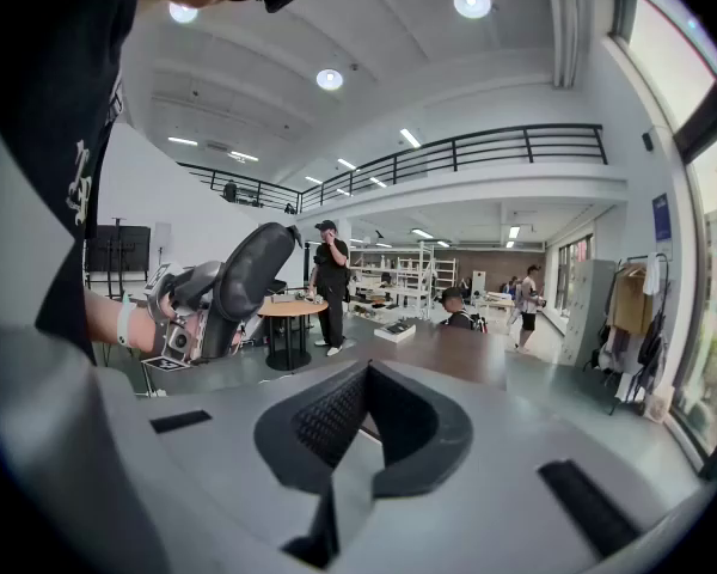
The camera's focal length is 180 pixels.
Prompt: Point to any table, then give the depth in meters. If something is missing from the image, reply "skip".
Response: column 455, row 348, 1.00 m

